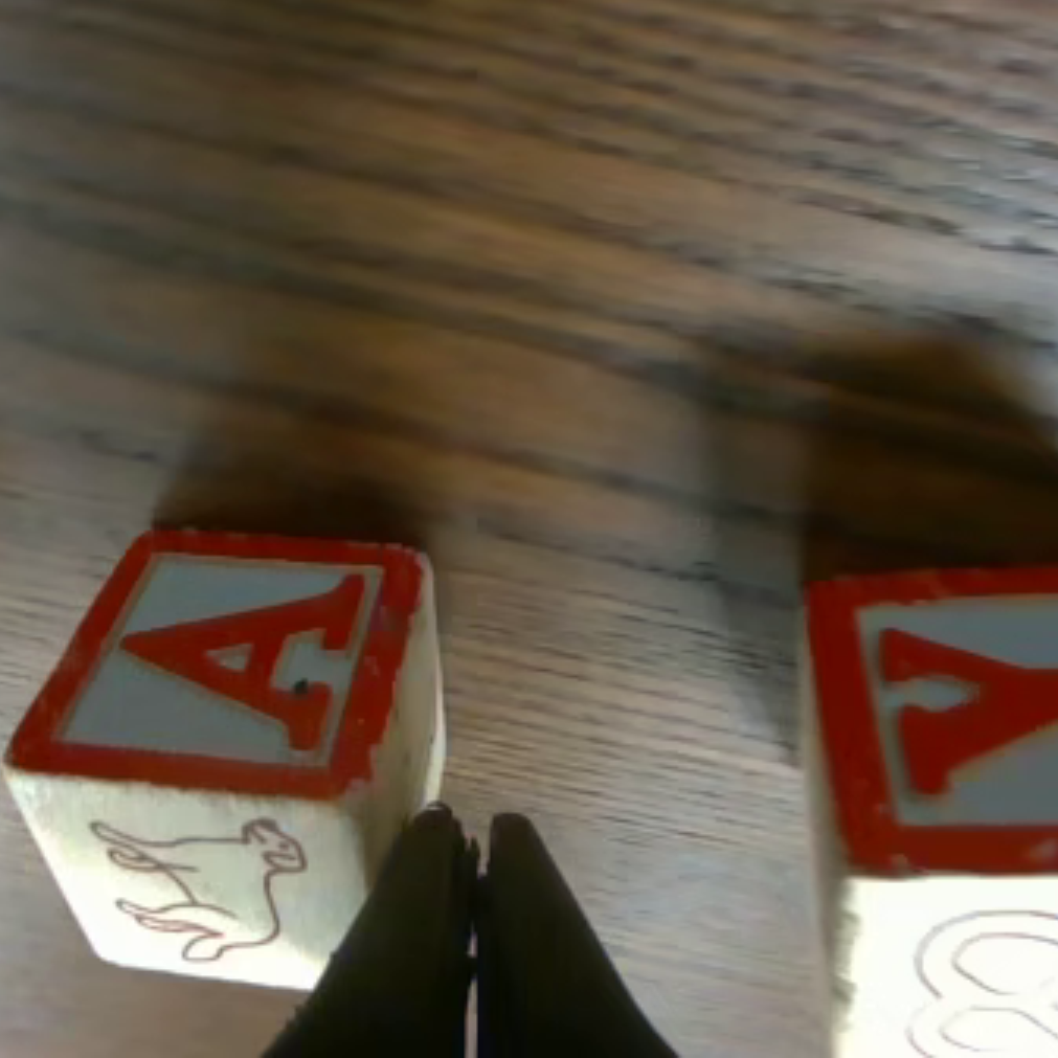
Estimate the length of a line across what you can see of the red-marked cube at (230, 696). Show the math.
Actual size: about 4.1 cm
Edge pixels: (211, 975), (241, 536)
Size in pixels = sqrt((241 - 211)^2 + (975 - 536)^2) = 440 px
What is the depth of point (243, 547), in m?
0.097
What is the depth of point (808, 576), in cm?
9.2
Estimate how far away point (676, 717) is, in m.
0.107
